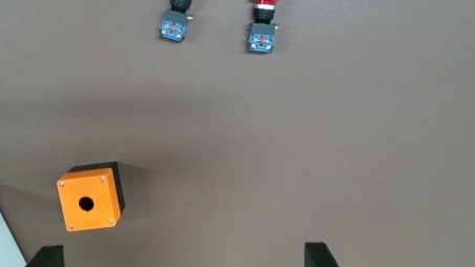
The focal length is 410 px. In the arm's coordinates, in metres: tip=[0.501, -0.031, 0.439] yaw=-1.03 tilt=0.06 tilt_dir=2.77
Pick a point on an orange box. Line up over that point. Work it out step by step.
Orange box: pixel (91, 192)
Where the gripper would land: (216, 96)
Offset right in the image ≈ -0.177 m
Offset up in the image ≈ -0.128 m
Image right, in the arm's axes = (cos(yaw), sin(yaw)) = (cos(-1.03), sin(-1.03)) = (0.515, -0.857)
Image up, in the arm's axes = (-sin(yaw), cos(yaw)) = (0.857, 0.515)
Move = offset right × image right + offset up × image up = -0.177 × (0.515, -0.857) + (-0.128) × (0.857, 0.515) = (-0.201, 0.086) m
New position = tip + move = (0.501, -0.031) + (-0.201, 0.086) = (0.300, 0.055) m
Distance to move = √((-0.201)² + 0.086²) = 0.219 m
Lined up before moving (within 0.02 m)? 0.219 ≥ 0.02, so no
